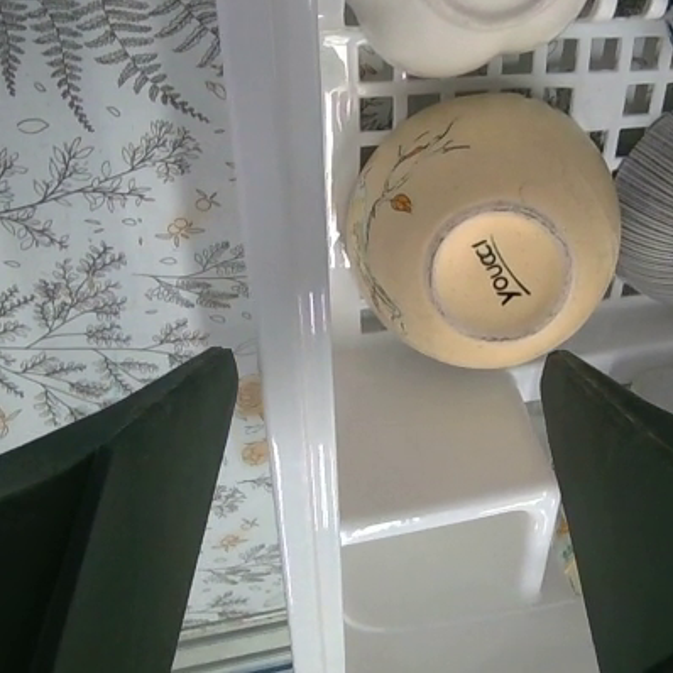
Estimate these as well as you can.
the tan bowl @ column 484, row 217 approach-axis distance ahead of gripper (inches) ... 2.7
Euclidean distance to the dish rack @ column 416, row 487 from fingertips (inches) ... 5.0
the tan bowl @ column 484, row 217 L-R distance from jaws (inches; count right as positive) ... +1.2
